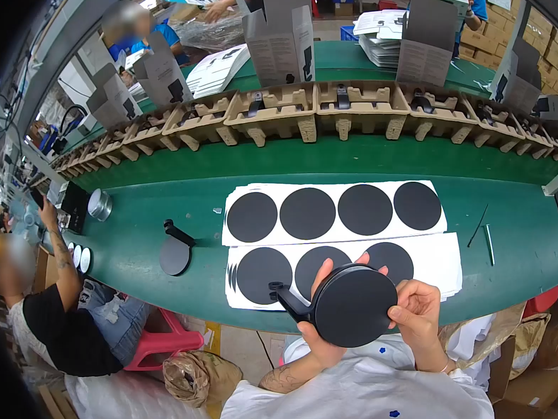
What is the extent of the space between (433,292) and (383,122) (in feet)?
1.386

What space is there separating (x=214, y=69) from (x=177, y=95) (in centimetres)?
24.9

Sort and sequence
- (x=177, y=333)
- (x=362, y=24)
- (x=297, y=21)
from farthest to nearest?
1. (x=177, y=333)
2. (x=362, y=24)
3. (x=297, y=21)

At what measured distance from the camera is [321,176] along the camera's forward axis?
0.489 meters

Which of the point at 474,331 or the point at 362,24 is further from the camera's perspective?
the point at 362,24

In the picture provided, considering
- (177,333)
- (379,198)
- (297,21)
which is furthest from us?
(177,333)

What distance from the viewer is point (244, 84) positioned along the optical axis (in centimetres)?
85.4

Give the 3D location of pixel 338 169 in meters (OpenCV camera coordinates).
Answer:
(0.139, -0.094, 0.493)

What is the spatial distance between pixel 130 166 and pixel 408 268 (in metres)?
0.956

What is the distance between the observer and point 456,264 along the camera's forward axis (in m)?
0.275

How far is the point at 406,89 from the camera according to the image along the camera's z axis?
44.4 centimetres

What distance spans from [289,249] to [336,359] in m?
0.190

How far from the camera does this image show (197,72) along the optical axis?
2.682 feet

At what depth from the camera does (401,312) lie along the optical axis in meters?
0.199

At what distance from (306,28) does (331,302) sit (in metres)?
0.659

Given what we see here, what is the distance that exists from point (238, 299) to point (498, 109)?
0.862 metres

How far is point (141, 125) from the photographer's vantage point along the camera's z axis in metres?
0.635

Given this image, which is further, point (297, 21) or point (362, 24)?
point (362, 24)

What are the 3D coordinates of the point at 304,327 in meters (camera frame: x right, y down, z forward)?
(0.022, 0.115, 0.189)

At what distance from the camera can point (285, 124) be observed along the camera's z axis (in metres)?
0.521

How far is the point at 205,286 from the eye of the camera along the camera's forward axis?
42.7 centimetres

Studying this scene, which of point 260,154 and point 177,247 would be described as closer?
point 177,247

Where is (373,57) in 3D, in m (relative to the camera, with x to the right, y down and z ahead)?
(0.349, -0.609, 0.644)
